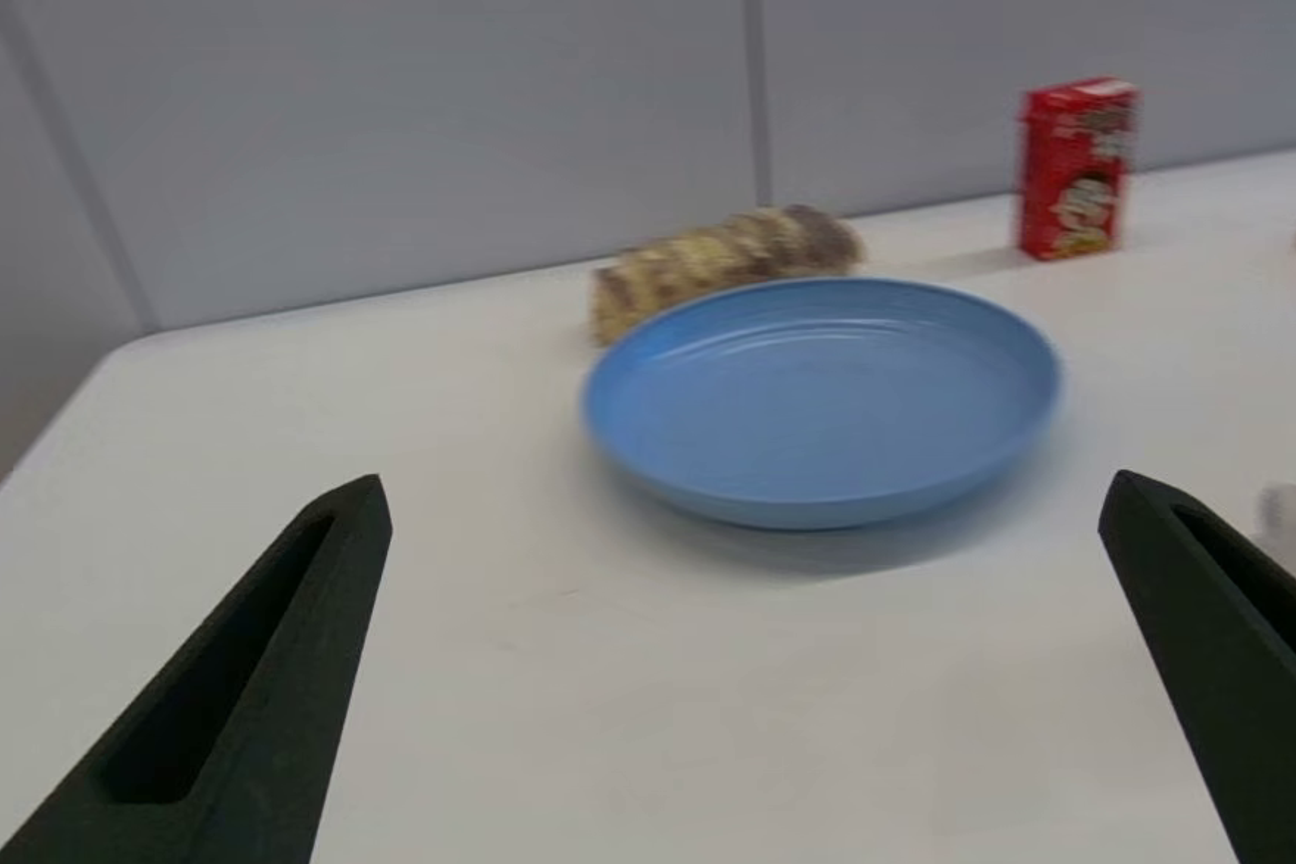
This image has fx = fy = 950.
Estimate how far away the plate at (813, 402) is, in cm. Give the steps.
Actual span ≈ 19.2 cm
Edges: (583, 404), (1055, 404)
Span in the image = 1055 − 583 = 472 px
Distance = focal length × actual span / span in the image = 950 × 19.2 / 472 = 38.6 cm
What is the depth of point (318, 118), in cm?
55.3
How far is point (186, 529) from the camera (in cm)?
40.9
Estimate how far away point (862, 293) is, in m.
0.470
